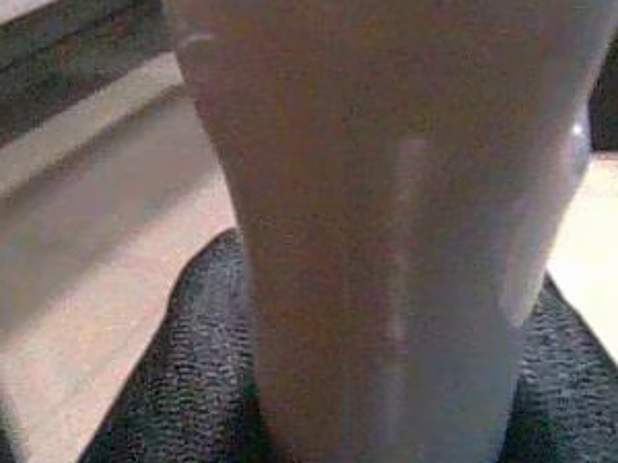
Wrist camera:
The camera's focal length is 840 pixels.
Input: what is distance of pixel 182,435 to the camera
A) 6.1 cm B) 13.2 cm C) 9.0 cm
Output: A)
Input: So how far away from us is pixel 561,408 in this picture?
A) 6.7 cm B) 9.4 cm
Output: A)
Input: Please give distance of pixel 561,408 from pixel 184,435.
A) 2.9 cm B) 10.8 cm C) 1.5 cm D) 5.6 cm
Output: A)
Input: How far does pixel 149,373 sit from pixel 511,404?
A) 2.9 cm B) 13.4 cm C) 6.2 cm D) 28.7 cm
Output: A)
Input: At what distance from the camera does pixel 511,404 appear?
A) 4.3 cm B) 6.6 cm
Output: B)
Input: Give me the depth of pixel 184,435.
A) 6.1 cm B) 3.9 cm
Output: A)
